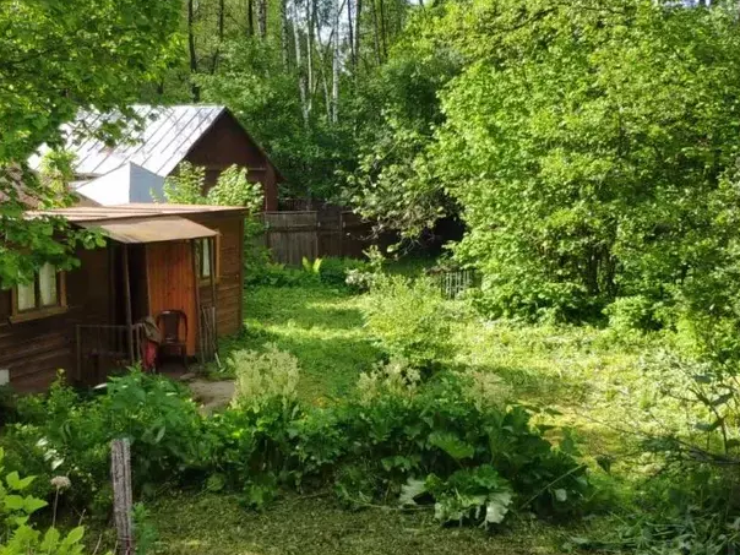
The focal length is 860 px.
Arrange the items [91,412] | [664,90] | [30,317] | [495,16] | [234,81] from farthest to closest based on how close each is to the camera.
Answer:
[234,81], [495,16], [664,90], [30,317], [91,412]

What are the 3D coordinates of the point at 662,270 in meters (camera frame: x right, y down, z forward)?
(4.50, -0.11, 13.39)

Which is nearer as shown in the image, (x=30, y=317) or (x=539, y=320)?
(x=30, y=317)

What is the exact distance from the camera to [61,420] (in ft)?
22.8

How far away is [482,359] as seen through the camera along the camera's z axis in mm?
13320

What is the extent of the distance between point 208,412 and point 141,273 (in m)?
3.14

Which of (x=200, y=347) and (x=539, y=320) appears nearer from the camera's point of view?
(x=200, y=347)

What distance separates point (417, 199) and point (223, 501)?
16013 mm

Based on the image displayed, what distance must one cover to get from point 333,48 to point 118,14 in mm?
32254

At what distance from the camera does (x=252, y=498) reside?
6.79m

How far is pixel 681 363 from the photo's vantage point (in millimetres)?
10675

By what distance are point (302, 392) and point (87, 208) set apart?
14.8ft

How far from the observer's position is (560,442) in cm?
696

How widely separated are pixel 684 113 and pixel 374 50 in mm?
29632

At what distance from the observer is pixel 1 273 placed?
672cm

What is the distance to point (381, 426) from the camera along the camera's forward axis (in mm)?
7156

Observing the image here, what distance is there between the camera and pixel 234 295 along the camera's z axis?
15433 mm

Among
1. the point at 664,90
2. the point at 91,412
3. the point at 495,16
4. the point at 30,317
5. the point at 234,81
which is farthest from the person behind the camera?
the point at 234,81

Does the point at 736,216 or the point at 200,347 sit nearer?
the point at 736,216

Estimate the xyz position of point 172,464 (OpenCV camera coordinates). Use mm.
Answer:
(-1704, 1615, 7337)

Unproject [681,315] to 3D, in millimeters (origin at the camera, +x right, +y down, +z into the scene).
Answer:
(4523, 556, 12597)

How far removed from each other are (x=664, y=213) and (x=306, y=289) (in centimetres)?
1072

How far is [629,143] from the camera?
543 inches
